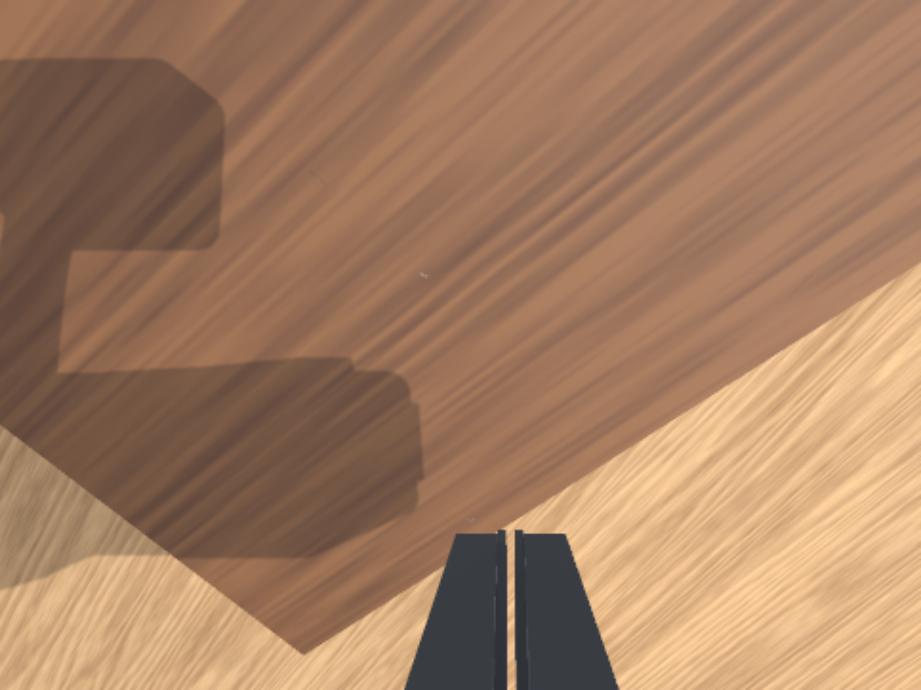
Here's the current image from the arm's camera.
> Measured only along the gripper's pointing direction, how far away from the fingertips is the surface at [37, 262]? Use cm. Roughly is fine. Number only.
11
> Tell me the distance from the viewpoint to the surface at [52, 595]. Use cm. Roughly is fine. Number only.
26
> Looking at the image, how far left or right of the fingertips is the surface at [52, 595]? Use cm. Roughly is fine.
16 to the left
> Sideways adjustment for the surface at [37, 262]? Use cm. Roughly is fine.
13 to the left
